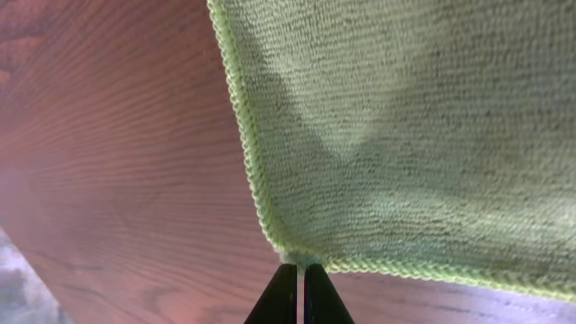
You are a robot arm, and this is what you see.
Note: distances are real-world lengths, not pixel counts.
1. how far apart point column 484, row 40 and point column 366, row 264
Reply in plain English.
Estimated: 0.069 meters.
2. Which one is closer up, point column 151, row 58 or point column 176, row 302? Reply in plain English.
Point column 151, row 58 is closer.
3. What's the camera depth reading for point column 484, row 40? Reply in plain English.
Point column 484, row 40 sits about 0.066 meters away.
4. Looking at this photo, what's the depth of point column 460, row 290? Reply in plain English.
Around 0.100 meters.
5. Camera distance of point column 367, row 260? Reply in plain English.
It's 0.100 meters away.
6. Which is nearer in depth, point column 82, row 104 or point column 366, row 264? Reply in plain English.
The nearer one is point column 366, row 264.
